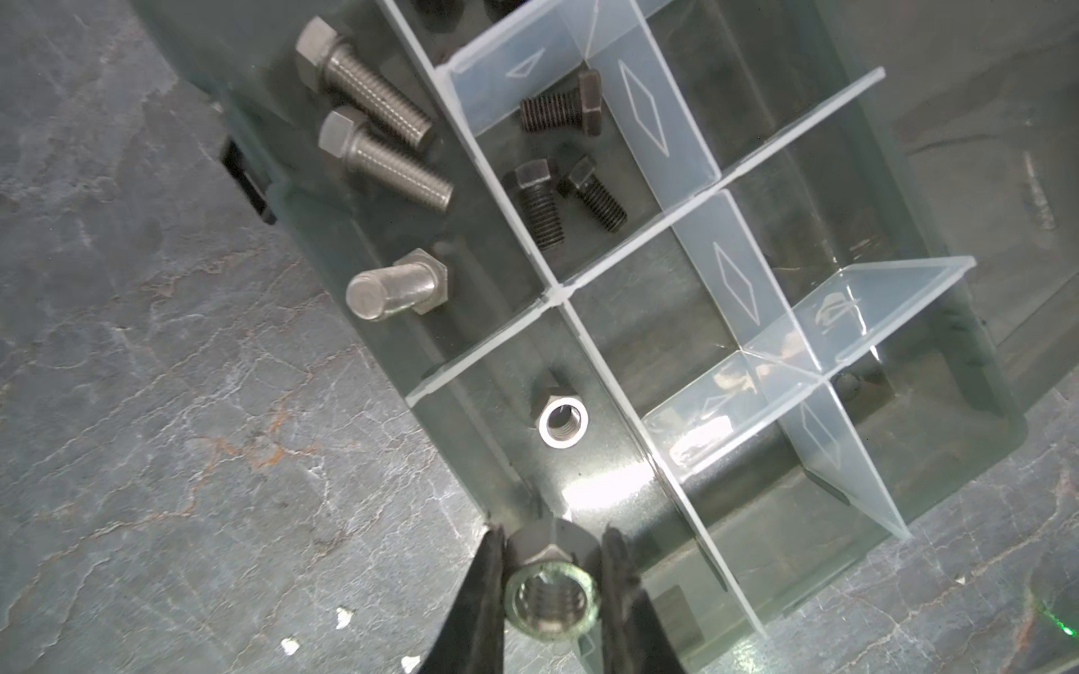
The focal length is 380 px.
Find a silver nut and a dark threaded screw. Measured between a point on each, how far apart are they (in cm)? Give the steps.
Silver nut: pixel (560, 413), depth ≈ 17.3 cm
Dark threaded screw: pixel (579, 183), depth ≈ 15.8 cm
Difference across the image ≈ 9.3 cm
Depth difference = 17.3 - 15.8 = 1.5 cm
Total distance = sqrt(difference across the image^2 + depth difference^2) = sqrt(9.3^2 + 1.5^2) = 9.4 cm
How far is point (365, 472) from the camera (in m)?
0.179
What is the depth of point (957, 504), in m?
0.205
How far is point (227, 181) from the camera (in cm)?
15.9
